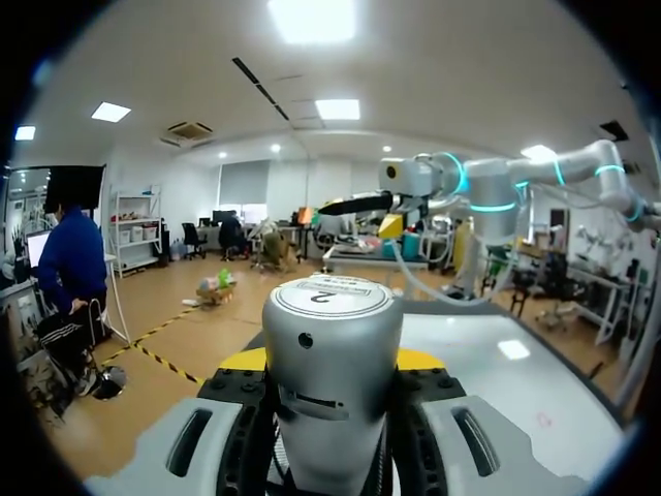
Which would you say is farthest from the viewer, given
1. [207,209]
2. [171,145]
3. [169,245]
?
[207,209]

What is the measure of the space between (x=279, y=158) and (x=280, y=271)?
2936 mm

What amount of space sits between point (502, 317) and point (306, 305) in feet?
2.129

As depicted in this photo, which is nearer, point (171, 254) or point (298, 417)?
point (298, 417)

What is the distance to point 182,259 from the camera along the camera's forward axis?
4026 millimetres

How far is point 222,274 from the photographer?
7.668 feet

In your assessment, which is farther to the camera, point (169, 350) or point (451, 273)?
point (451, 273)

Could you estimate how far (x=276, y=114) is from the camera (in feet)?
9.135

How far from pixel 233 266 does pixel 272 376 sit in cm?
441.8

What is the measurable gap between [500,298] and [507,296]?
294 millimetres

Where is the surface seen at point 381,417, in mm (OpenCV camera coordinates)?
(19, 69, 73)

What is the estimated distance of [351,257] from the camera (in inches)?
55.37

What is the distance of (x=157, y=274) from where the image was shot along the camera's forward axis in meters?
2.917

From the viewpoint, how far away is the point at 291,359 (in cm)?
6.3

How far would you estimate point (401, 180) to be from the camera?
33.9cm

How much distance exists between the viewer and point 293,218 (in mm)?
4867

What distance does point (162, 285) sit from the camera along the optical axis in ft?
8.197

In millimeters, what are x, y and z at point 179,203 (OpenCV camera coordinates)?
(-3603, -1217, 3992)

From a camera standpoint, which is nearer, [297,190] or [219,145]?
[219,145]

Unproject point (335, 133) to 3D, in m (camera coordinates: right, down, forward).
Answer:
(-0.012, -2.156, 3.441)

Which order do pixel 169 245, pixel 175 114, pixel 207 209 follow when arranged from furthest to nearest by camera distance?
pixel 207 209
pixel 169 245
pixel 175 114

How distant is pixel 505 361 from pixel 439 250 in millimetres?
4431

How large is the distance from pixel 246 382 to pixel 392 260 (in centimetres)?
137.6
